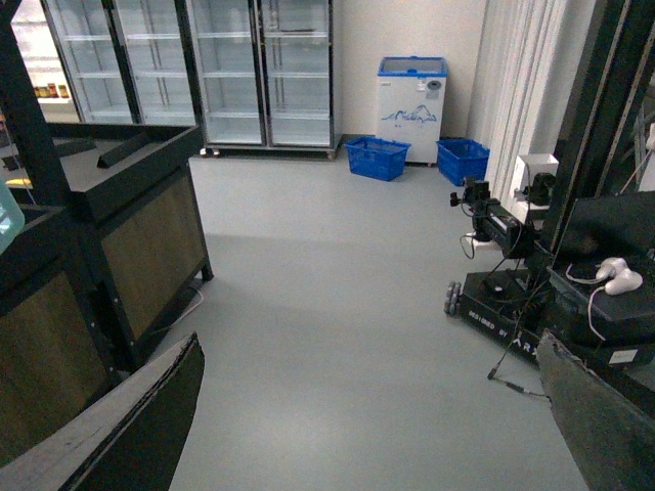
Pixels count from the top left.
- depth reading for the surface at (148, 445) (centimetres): 7.6
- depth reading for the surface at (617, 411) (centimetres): 7.4
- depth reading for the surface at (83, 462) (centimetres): 6.1
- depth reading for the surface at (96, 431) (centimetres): 6.8
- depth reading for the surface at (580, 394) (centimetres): 8.2
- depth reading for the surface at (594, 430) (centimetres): 7.9
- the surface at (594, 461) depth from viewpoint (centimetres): 7.9
